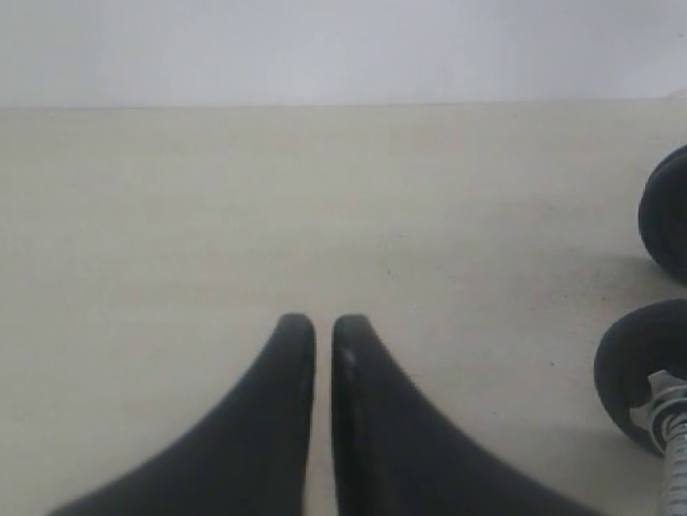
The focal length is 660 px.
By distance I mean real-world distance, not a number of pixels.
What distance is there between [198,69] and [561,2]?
346 mm

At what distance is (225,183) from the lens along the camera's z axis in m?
0.55

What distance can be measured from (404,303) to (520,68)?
13.07 inches

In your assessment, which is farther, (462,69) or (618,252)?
(462,69)

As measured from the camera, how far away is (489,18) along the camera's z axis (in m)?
0.60

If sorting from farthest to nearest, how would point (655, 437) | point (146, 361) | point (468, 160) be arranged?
point (468, 160) → point (146, 361) → point (655, 437)

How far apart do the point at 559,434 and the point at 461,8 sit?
0.41 metres

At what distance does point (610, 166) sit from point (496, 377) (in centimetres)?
27.2

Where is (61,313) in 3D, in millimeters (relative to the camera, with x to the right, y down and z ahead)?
(-176, 34, 417)

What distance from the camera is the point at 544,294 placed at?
424mm

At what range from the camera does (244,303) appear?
1.385 ft

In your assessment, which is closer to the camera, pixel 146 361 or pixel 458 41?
pixel 146 361

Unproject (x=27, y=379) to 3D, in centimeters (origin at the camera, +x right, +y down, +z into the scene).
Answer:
(-17.5, 6.7, 37.4)

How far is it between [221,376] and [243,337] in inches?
1.25

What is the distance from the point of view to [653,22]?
1.979ft

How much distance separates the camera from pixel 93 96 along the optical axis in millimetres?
660

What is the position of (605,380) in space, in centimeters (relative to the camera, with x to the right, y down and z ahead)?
(11.5, 5.3, 30.1)

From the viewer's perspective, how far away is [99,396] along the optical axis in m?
0.36

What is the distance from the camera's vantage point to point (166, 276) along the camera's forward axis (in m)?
0.45

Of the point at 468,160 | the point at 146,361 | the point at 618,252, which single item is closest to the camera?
the point at 146,361

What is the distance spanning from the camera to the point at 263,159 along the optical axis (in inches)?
22.75

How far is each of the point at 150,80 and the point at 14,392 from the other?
1.235 feet

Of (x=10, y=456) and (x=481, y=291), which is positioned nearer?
(x=10, y=456)
